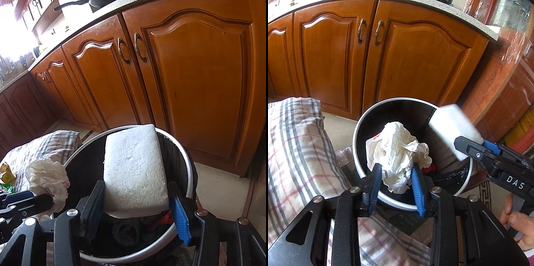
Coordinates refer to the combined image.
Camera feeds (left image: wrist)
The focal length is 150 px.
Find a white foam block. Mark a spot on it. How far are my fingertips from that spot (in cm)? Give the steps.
Where the fingertips would meet: pixel (135, 186), depth ≈ 12.9 cm
White foam block: pixel (134, 171), depth ≈ 11.4 cm
Ahead = object depth − fingertip depth = 11.4 − 12.9 = -1.5 cm
Right of the fingertips ≈ -0.1 cm
Down from the fingertips ≈ -1.7 cm
Total distance = √(ahead² + right² + down²) = √((-1.5)² + (-0.1)² + (-1.7)²) = 2.3 cm
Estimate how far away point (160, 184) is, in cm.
10.2
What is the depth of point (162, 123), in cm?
64.0
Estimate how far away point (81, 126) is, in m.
1.24
